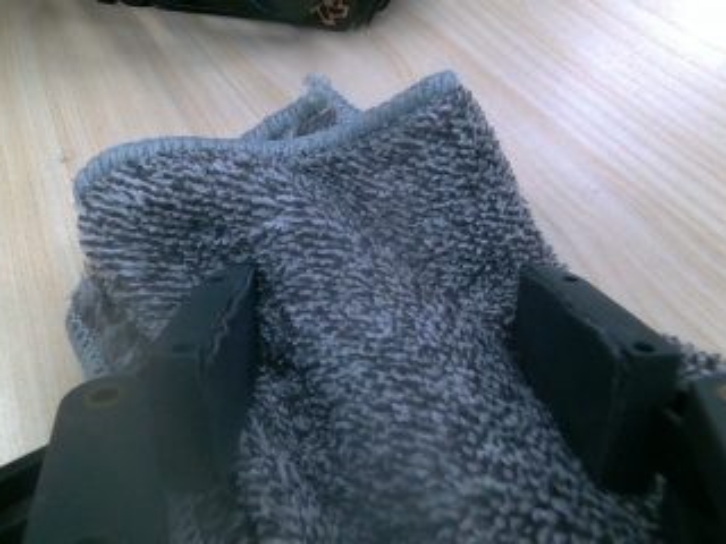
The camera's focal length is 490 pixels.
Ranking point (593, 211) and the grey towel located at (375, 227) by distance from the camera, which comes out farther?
Point (593, 211), by depth.
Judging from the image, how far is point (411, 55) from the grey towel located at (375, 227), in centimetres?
I'd say 10.9 cm.
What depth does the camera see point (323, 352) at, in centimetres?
8.5 cm, roughly.
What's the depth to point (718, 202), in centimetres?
Depth: 14.1 cm.
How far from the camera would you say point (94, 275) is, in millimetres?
91 mm from the camera.
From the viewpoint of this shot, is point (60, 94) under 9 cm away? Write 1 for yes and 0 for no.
0
